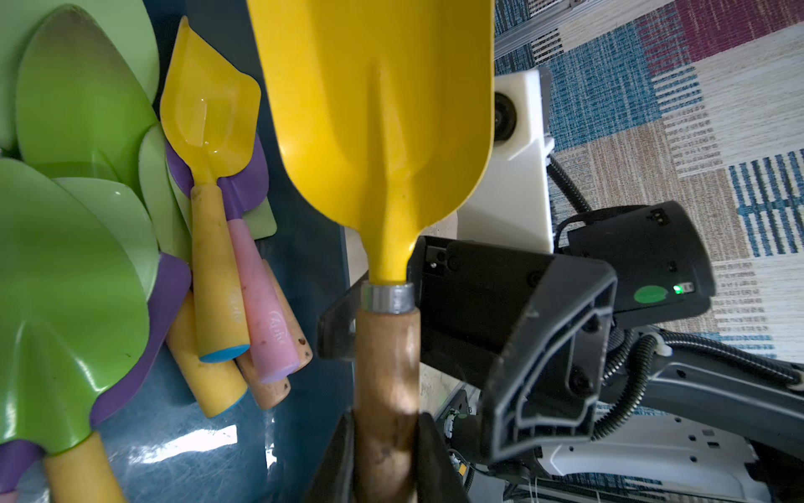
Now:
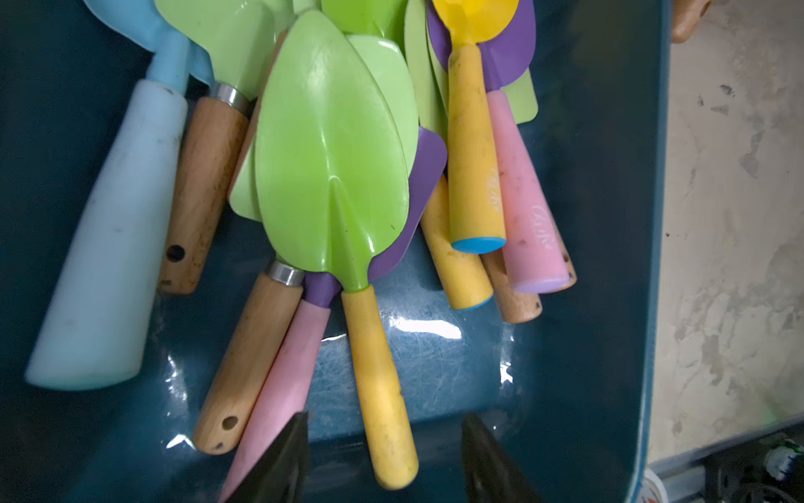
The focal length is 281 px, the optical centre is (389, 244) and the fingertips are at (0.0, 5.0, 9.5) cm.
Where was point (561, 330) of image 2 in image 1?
[309, 397]
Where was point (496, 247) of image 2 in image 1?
[242, 352]
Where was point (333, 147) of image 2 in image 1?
[35, 291]
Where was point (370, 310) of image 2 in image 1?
[93, 464]
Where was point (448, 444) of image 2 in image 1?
out of view
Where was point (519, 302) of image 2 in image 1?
[271, 389]
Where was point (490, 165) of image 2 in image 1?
[231, 285]
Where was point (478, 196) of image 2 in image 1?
[222, 313]
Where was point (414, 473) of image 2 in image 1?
out of view
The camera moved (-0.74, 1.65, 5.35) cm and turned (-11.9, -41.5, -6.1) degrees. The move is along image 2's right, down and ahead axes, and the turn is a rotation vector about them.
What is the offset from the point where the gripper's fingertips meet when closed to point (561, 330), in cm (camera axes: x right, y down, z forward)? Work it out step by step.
Match in image 1: (309, 397)
Lens distortion: small
Without the rotation = (309, 397) rotated by (11.9, 41.5, 6.1) degrees = (509, 334)
Parallax in x = 509 - 561 = -52 px
Pixels from centre = 509 - 389 = 120 px
Depth = (focal length × move right - pixels from centre × move ahead) / parallax = (281 × (-0.74) - 120 × 5.35) / (-52) = (-207.94 - 642) / (-52) = -849.94 / (-52) = 16.3 cm
Right of the camera ≈ 10.0 cm
Down from the camera ≈ 4.7 cm
From the fingertips = (right, down, depth) - fingertips = (10.0, 4.7, 16.3) - (0.0, 5.0, 9.5) = (10.0, -0.3, 6.8) cm
Between the fingers? no
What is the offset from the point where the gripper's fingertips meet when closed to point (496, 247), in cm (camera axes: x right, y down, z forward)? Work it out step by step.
Match in image 1: (242, 352)
Lens distortion: small
Without the rotation = (242, 352) rotated by (11.9, 41.5, 6.1) degrees = (454, 277)
Parallax in x = 454 - 496 = -42 px
Pixels from centre = 454 - 389 = 65 px
Depth = (focal length × move right - pixels from centre × move ahead) / parallax = (281 × (-0.74) - 65 × 5.35) / (-42) = (-207.94 - 347.75) / (-42) = -555.69 / (-42) = 13.2 cm
Right of the camera = (x - centre x) × depth / focal length = (496 - 389) × 13.2 / 281 = 5.0 cm
Down from the camera = (y - centre y) × depth / focal length = (247 - 244) × 13.2 / 281 = 0.1 cm
From the fingertips = (right, down, depth) - fingertips = (5.0, 0.1, 13.2) - (0.0, 5.0, 9.5) = (5.0, -4.9, 3.7) cm
Between the fingers? no
